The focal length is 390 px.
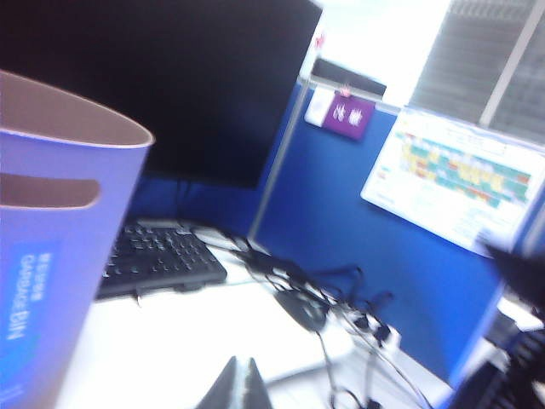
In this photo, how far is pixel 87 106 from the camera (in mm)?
331

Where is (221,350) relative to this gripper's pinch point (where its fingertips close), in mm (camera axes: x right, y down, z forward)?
(-65, 147, 399)

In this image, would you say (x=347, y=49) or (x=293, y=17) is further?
(x=347, y=49)

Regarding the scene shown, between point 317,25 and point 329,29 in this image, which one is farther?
point 329,29

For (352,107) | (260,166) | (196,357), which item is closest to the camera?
(196,357)

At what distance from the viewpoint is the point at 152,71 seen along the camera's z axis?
1.773ft

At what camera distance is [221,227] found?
2.978 ft

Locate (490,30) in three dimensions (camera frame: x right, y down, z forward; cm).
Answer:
(110.3, -92.0, 203.6)

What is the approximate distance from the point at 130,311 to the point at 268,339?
19.2 cm

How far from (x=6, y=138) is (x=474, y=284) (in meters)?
0.738

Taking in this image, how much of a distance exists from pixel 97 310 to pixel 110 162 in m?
0.324

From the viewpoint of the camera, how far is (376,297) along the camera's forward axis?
0.828 meters

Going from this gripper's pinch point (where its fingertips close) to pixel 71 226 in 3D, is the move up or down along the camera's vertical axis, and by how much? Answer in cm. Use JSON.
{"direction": "up", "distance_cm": 2.6}

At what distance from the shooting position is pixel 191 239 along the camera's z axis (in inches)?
27.54

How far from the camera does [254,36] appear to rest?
634 millimetres

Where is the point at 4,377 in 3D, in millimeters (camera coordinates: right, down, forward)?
(-166, 104, 232)

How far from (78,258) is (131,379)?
0.219 meters

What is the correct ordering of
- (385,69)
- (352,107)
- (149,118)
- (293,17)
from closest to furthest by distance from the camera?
1. (149,118)
2. (293,17)
3. (352,107)
4. (385,69)

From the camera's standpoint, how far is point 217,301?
59.7 cm

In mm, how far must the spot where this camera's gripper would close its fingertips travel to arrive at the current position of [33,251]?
169

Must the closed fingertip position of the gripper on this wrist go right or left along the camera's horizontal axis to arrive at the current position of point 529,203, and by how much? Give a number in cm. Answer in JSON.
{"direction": "right", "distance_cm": 43.4}

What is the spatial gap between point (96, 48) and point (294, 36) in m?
0.350

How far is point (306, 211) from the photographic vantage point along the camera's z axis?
3.172 feet

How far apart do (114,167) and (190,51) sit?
396 mm

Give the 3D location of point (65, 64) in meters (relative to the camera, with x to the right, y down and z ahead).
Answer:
(-0.254, -0.168, 0.462)

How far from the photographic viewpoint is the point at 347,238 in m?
0.888

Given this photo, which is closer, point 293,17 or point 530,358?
point 293,17
